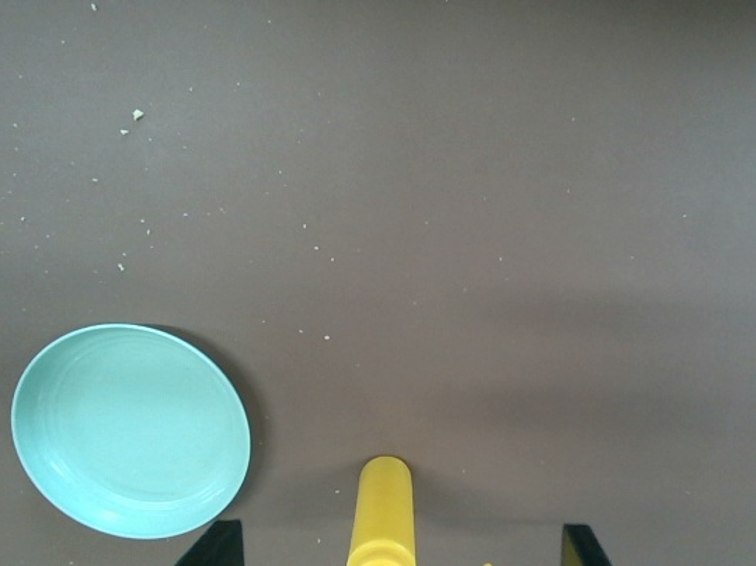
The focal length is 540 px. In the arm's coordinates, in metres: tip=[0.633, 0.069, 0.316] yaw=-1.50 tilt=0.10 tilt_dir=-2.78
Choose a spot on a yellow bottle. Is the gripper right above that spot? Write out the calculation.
Yellow bottle: at (382, 542)
Where the gripper would land: (416, 330)
Gap right in the image ≈ -0.027 m
Gap up in the image ≈ -0.122 m
Image right, in the arm's axes = (cos(yaw), sin(yaw)) = (cos(-1.50), sin(-1.50)) = (0.071, -0.997)
Image up, in the arm's axes = (-sin(yaw), cos(yaw)) = (0.997, 0.071)
Move = gap right * image right + gap up * image up = -0.027 * (0.071, -0.997) + (-0.122) * (0.997, 0.071) = (-0.124, 0.018) m
Goal = tip + move = (0.633, 0.069) + (-0.124, 0.018) = (0.509, 0.087) m
Distance to move = sqrt((-0.124)^2 + 0.018^2) = 0.125 m
Lined up (within 0.02 m)? 0.125 >= 0.02, so no
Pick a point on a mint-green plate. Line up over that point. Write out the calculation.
Mint-green plate: at (129, 426)
Where the gripper would land: (416, 330)
Gap right in the image ≈ -0.258 m
Gap up in the image ≈ -0.081 m
Image right, in the arm's axes = (cos(yaw), sin(yaw)) = (cos(-1.50), sin(-1.50)) = (0.071, -0.997)
Image up, in the arm's axes = (-sin(yaw), cos(yaw)) = (0.997, 0.071)
Move = gap right * image right + gap up * image up = -0.258 * (0.071, -0.997) + (-0.081) * (0.997, 0.071) = (-0.099, 0.251) m
Goal = tip + move = (0.633, 0.069) + (-0.099, 0.251) = (0.534, 0.320) m
Distance to move = sqrt((-0.099)^2 + 0.251^2) = 0.270 m
Lined up before the move (within 0.02 m)? 0.270 >= 0.02, so no
